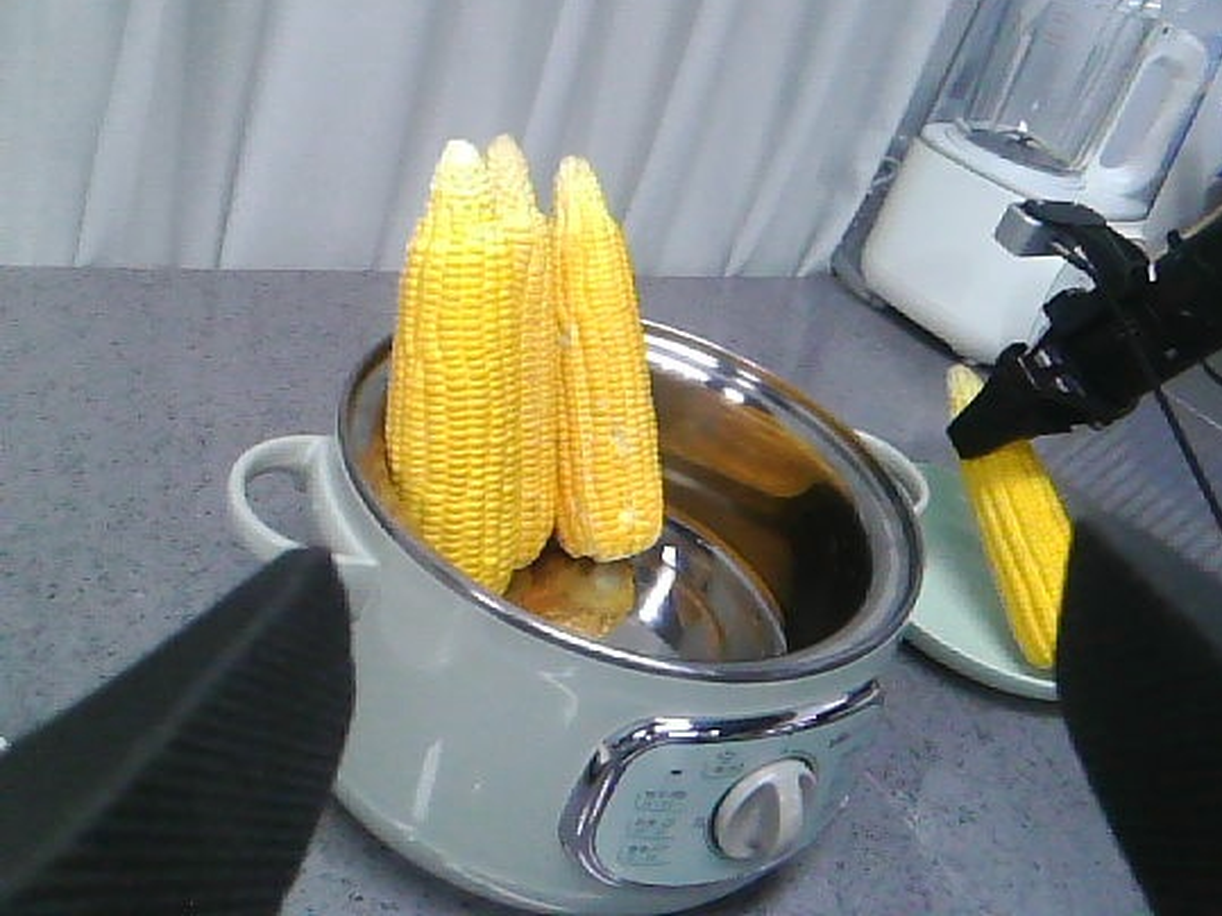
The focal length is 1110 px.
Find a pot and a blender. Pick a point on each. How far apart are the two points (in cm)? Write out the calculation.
Pot: at (638, 767), depth: about 34.6 cm
Blender: at (1091, 53), depth: about 95.1 cm
Difference in the image plane: about 50.7 cm
Depth difference = 95.1 - 34.6 = 60.5 cm
Total distance = sqrt(difference in the image plane^2 + depth difference^2) = sqrt(50.7^2 + 60.5^2) = 78.9 cm
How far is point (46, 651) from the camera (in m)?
0.43
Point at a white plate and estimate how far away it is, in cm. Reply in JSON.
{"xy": [960, 622], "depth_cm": 63.4}
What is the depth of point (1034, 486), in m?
0.63
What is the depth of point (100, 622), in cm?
45.1
